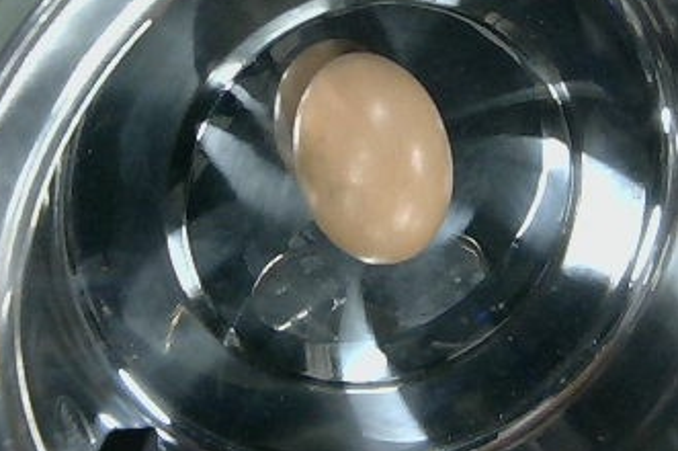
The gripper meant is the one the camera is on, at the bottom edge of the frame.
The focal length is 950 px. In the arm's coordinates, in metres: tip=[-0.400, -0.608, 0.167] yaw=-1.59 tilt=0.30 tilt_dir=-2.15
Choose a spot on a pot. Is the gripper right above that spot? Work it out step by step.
Pot: at (660, 44)
Where the gripper would land: (323, 232)
Error right in the picture ≈ 0.108 m
Error up in the picture ≈ 0.040 m
Picture right, in the arm's axes = (cos(yaw), sin(yaw)) = (cos(-1.59), sin(-1.59)) = (-0.019, -1.000)
Picture up, in the arm's axes = (-sin(yaw), cos(yaw)) = (1.000, -0.019)
Move = error right × picture right + error up × picture up = 0.108 × (-0.019, -1.000) + 0.040 × (1.000, -0.019) = (0.038, -0.109) m
Target = tip + move = (-0.400, -0.608) + (0.038, -0.109) = (-0.362, -0.717) m
Distance to move = √(0.038² + (-0.109)²) = 0.115 m
Lined up (within 0.02 m)? 0.115 ≥ 0.02, so no
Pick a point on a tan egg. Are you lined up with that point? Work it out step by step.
Tan egg: at (373, 160)
Where the gripper would land: (323, 232)
Error right in the picture ≈ 0.013 m
Error up in the picture ≈ 0.020 m
Picture right, in the arm's axes = (cos(yaw), sin(yaw)) = (cos(-1.59), sin(-1.59)) = (-0.019, -1.000)
Picture up, in the arm's axes = (-sin(yaw), cos(yaw)) = (1.000, -0.019)
Move = error right × picture right + error up × picture up = 0.013 × (-0.019, -1.000) + 0.020 × (1.000, -0.019) = (0.020, -0.013) m
Target = tip + move = (-0.400, -0.608) + (0.020, -0.013) = (-0.380, -0.621) m
Distance to move = √(0.020² + (-0.013)²) = 0.024 m
Lined up (within 0.02 m)? 0.024 ≥ 0.02, so no
